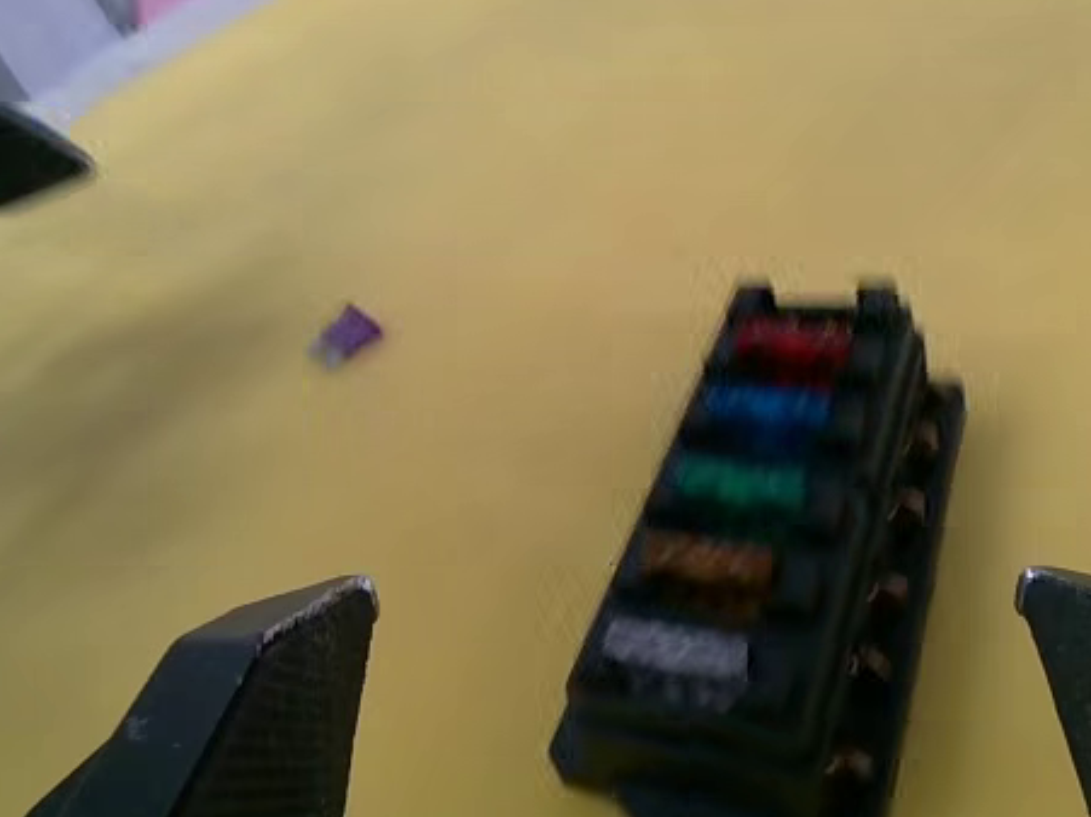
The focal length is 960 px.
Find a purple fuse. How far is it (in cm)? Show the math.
Pixel: (356, 327)
Edge pixels: (325, 364), (367, 317)
Apparent size = sqrt((367 - 325)**2 + (364 - 317)**2) = 63 px
Actual size ~ 1.7 cm
Distance = focal length * actual size / apparent size = 960 * 1.7 / 63 = 25.9 cm
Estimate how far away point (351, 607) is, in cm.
9.8
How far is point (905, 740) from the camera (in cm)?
13.8
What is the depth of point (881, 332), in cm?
15.2
